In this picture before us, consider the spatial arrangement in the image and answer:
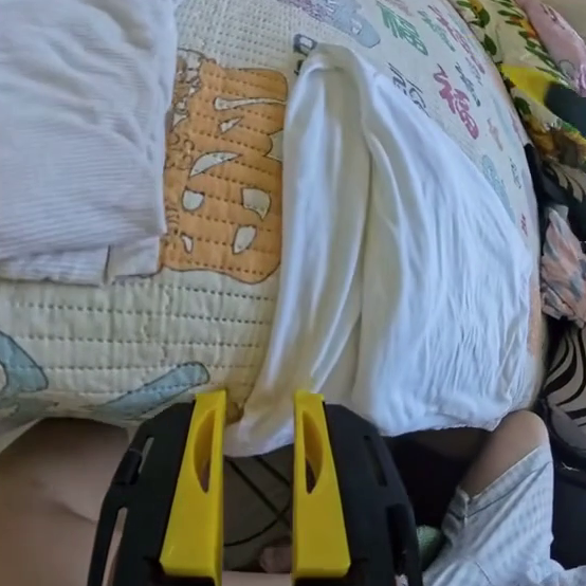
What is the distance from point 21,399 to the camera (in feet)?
0.295

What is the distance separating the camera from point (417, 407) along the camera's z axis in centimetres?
24.0

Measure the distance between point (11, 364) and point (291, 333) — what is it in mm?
136

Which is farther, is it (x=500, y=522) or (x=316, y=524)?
(x=500, y=522)

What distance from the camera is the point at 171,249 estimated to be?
0.415 feet

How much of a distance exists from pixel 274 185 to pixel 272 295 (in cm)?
6.3

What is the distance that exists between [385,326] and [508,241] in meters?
0.330

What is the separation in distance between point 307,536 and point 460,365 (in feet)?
0.914

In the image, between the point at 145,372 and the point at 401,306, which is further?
the point at 401,306

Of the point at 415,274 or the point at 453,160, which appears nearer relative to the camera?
the point at 415,274

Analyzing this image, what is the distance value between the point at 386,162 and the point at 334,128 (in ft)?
0.171

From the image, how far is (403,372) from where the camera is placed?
0.217m

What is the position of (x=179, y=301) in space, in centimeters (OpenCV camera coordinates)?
(-5.0, 0.2, 12.7)

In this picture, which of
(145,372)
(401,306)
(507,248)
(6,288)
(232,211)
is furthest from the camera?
(507,248)

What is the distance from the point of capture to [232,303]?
14.2cm

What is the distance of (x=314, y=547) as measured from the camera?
0.165 ft

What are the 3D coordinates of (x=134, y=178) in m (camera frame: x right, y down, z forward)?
(-0.056, -0.046, 0.100)

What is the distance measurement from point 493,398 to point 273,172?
389 millimetres

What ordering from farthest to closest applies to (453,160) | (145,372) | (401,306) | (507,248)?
1. (507,248)
2. (453,160)
3. (401,306)
4. (145,372)

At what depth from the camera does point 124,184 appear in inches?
3.82

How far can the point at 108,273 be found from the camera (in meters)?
0.106

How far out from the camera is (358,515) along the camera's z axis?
60mm

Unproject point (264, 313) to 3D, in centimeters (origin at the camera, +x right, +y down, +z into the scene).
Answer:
(-1.4, 1.0, 15.2)
